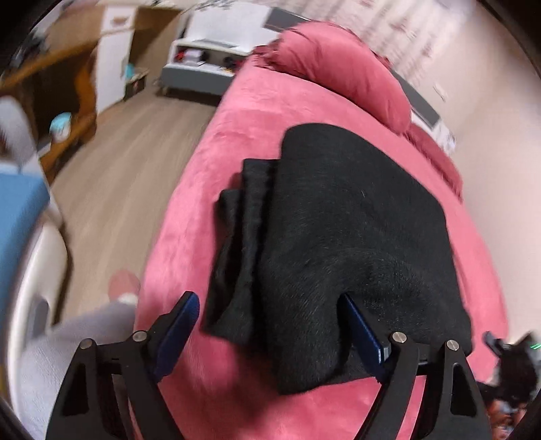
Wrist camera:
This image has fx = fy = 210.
Guess how far the pink plush bed at pixel (210, 162) is from the lens. I need it in centimeters.
21.9 centimeters
The folded black fleece garment at pixel (338, 244) is how far from the camera (centimeters)?
11.3 centimeters
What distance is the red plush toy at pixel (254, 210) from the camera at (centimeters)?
Red plush toy not visible
